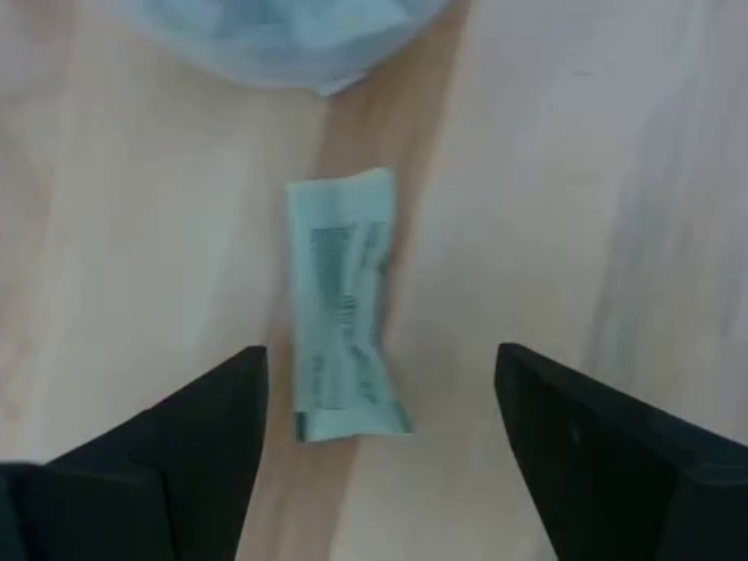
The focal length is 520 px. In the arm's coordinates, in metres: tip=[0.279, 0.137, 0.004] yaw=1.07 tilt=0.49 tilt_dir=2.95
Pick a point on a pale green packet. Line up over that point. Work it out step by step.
Pale green packet: pixel (347, 406)
Going straight down, the gripper lands at: (390, 367)
Error right in the image ≈ -0.010 m
Error up in the image ≈ -0.009 m
Image right, in the arm's axes = (cos(yaw), sin(yaw)) = (cos(1.07), sin(1.07)) = (0.480, 0.877)
Image up, in the arm's axes = (-sin(yaw), cos(yaw)) = (-0.877, 0.480)
Move = error right * image right + error up * image up = -0.010 * (0.480, 0.877) + (-0.009) * (-0.877, 0.480) = (0.003, -0.013) m
New position = tip + move = (0.279, 0.137) + (0.003, -0.013) = (0.282, 0.124) m
Length of the move = sqrt(0.003^2 + (-0.013)^2) = 0.013 m
Lined up before moving (within 0.02 m)? 0.013 < 0.02, so yes
